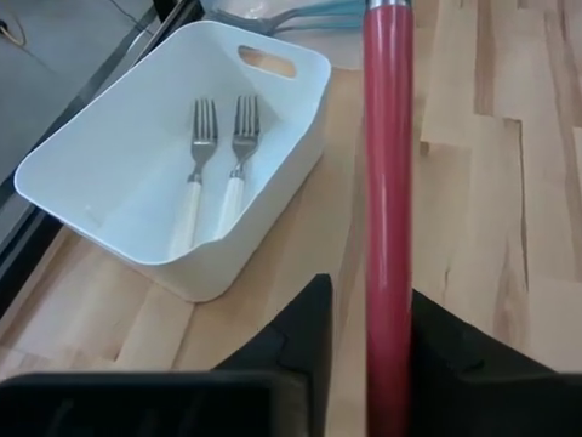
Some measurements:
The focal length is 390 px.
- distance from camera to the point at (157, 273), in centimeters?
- 22.5 cm.
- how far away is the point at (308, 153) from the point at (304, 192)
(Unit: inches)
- 1.4 in.
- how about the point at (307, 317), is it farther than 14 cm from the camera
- No.
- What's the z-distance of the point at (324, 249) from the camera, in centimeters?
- 29.4 cm.
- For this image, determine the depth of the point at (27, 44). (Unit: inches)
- 78.3 in.
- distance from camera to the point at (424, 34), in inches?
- 16.5 in.
